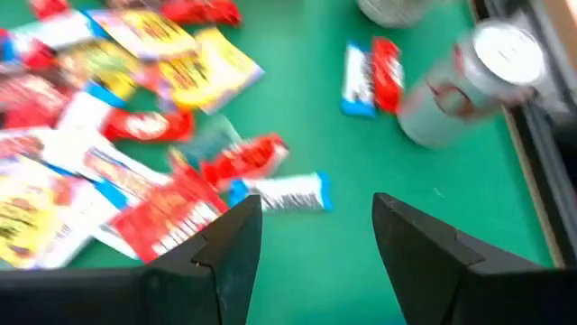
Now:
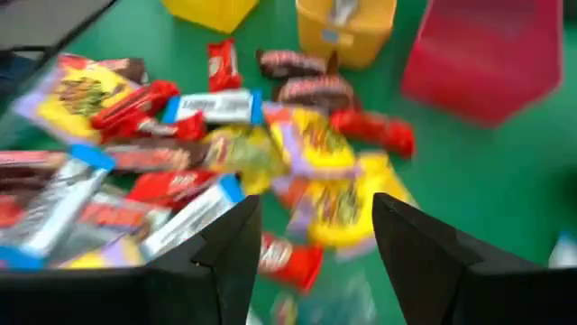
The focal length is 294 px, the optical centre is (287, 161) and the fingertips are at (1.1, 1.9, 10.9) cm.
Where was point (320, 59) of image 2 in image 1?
out of view
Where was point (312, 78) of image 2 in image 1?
out of view
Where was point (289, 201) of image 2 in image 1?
[149, 84]
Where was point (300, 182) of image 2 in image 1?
[152, 67]
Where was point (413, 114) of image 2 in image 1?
out of view
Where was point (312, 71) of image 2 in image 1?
out of view
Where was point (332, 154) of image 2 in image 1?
[171, 38]
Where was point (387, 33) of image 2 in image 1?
out of view
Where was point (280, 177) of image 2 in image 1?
[135, 70]
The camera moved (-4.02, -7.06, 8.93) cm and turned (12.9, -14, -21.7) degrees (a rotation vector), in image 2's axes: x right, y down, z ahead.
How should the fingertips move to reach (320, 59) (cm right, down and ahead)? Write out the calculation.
In image 1: out of view, so can't triangulate
Estimated depth ~ 30.9 cm
Right of the camera = (x - centre x) * depth / focal length = (320 - 287) * 30.9 / 294 = 3.5 cm
Down from the camera = (y - centre y) * depth / focal length = (59 - 161) * 30.9 / 294 = -10.7 cm
Offset = (right, down, depth) - fingertips = (3.5, -10.7, 30.9) - (1.1, 1.9, 10.9) = (2.4, -12.6, 20.0) cm
Is that point where the fingertips would close? no
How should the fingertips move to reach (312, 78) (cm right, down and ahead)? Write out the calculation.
In image 1: out of view, so can't triangulate
Estimated depth ~ 30.2 cm
Right of the camera = (x - centre x) * depth / focal length = (312 - 287) * 30.2 / 294 = 2.6 cm
Down from the camera = (y - centre y) * depth / focal length = (78 - 161) * 30.2 / 294 = -8.5 cm
Offset = (right, down, depth) - fingertips = (2.6, -8.5, 30.2) - (1.1, 1.9, 10.9) = (1.5, -10.4, 19.3) cm
Is that point where the fingertips would close? no
